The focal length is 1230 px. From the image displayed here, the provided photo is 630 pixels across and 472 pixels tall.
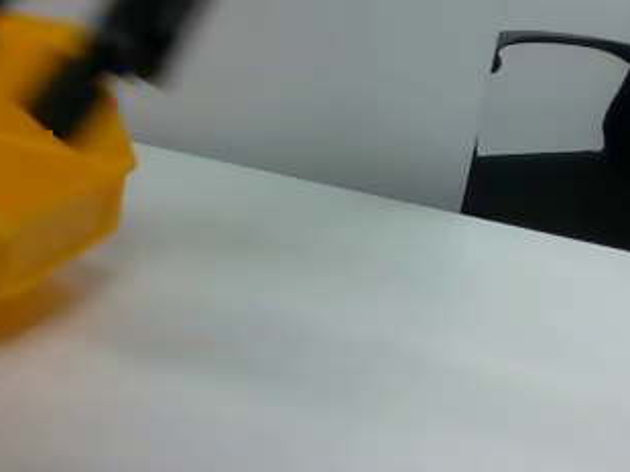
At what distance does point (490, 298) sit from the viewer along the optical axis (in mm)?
677

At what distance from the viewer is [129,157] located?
1.939ft

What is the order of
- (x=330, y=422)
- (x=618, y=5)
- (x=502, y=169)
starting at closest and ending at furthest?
(x=330, y=422) < (x=502, y=169) < (x=618, y=5)

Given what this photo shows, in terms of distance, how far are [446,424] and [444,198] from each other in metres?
0.38

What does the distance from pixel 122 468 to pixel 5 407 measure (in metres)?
0.06

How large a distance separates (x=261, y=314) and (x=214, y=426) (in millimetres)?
122

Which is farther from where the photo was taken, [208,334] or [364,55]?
[364,55]

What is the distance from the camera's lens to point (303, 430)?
1.622 ft

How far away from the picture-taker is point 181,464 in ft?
1.49

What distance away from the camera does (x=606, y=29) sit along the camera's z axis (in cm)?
239.3

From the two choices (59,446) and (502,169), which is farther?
(502,169)

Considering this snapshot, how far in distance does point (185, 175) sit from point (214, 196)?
0.136 ft

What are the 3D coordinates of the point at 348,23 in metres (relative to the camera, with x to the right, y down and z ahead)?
(0.023, -0.145, 0.841)

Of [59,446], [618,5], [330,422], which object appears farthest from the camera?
[618,5]

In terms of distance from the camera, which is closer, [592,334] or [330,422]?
[330,422]

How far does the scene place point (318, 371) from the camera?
1.799 ft

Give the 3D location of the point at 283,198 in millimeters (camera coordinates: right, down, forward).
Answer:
(-20, -24, 785)

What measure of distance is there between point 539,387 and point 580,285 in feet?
0.52

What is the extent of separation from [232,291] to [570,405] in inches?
6.68

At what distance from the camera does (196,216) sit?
2.379 ft

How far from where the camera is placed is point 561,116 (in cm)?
243.5

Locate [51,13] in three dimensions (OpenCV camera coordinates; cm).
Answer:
(-18.6, -15.7, 85.9)

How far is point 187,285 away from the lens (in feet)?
2.03
